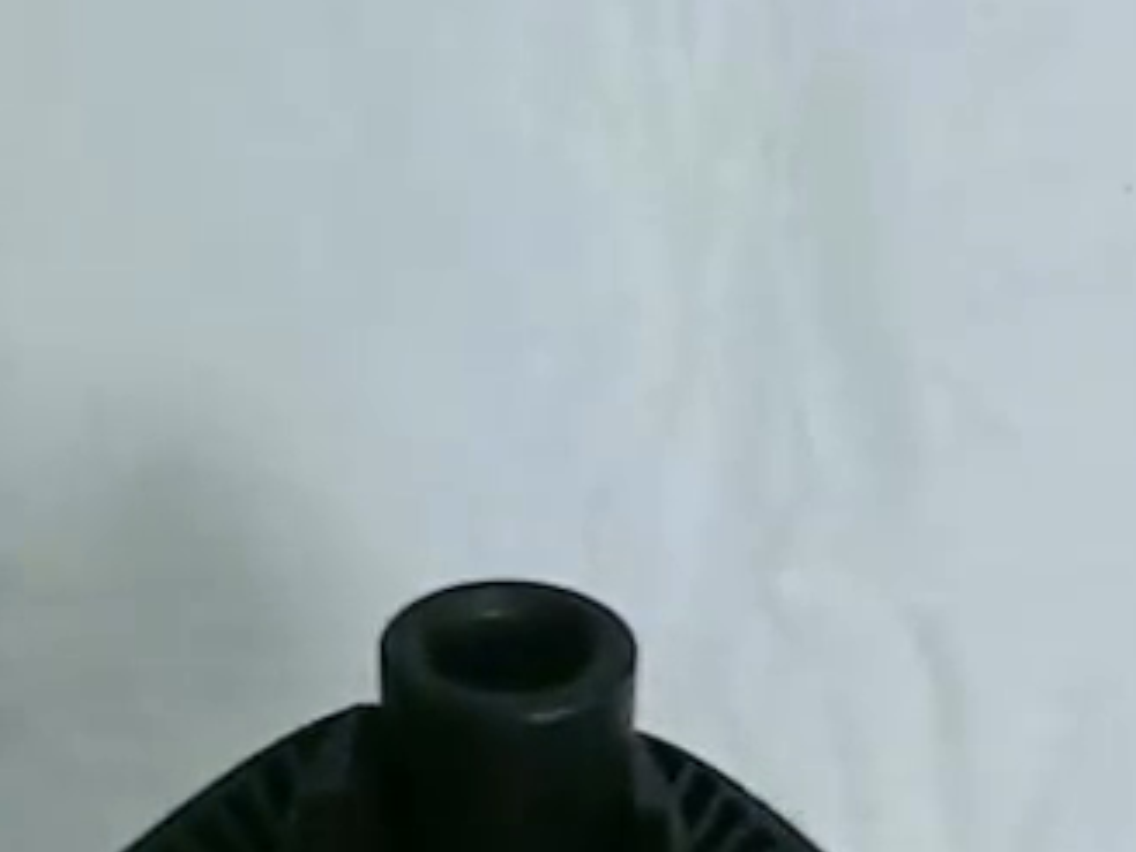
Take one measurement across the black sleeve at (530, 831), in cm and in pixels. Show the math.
True size: about 2.4 cm
Edges: (391, 839), (675, 823)
Apparent size = sqrt((675 - 391)^2 + (839 - 823)^2) = 284 px
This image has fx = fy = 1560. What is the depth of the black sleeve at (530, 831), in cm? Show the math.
Depth = focal length * true size / apparent size = 1560 * 2.4 / 284 = 13.2 cm
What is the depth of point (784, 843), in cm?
11.9
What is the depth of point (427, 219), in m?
0.182
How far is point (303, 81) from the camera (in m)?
0.183
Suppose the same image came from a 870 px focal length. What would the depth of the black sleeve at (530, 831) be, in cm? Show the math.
Depth = focal length * true size / apparent size = 870 * 2.4 / 284 = 7.4 cm
